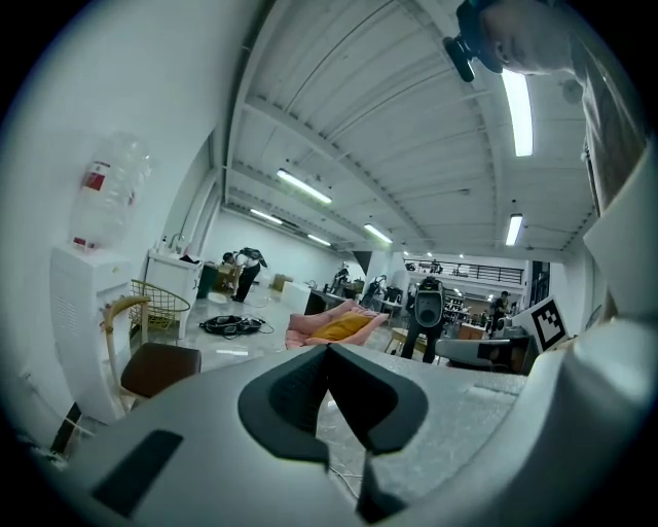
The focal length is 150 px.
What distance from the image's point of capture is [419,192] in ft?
8.21

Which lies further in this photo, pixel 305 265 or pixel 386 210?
pixel 305 265

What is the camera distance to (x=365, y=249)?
5.76m

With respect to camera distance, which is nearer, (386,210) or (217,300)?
(217,300)

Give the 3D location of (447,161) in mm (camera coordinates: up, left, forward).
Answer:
(1466, -1681, 1626)

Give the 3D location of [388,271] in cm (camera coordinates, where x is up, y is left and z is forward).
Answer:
(-19.7, -205.2, 511.3)

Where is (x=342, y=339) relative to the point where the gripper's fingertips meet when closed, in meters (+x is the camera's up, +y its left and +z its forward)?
(-0.514, -0.108, 1.022)

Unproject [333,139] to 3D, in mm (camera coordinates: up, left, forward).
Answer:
(1835, -84, 1910)

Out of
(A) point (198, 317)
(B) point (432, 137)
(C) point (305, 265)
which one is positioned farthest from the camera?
(C) point (305, 265)

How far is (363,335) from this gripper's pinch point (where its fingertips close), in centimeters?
114.7

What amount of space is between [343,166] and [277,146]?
1.26 metres

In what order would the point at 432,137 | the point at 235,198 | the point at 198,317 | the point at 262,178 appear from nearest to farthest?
the point at 432,137, the point at 198,317, the point at 262,178, the point at 235,198

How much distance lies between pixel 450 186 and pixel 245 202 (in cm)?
534.0

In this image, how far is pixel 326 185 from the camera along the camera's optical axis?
317.2cm

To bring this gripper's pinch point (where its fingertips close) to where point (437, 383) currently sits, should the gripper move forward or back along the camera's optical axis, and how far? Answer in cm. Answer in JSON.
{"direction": "back", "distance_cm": 5.6}

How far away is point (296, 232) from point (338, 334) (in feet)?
16.46

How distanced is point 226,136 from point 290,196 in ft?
6.37

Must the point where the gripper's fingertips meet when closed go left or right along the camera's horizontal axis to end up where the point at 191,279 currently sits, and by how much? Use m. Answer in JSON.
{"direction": "left", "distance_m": 1.410}

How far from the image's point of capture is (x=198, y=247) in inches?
137.04

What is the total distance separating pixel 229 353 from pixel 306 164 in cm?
315.0

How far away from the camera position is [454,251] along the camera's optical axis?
388.8 cm

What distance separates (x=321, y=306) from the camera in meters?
2.84

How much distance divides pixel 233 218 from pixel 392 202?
488.1 cm

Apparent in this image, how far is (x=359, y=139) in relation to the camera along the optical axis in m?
1.82

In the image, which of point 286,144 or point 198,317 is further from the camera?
point 286,144

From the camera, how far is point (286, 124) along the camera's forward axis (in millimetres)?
1592

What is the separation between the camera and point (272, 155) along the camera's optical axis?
253.1 cm
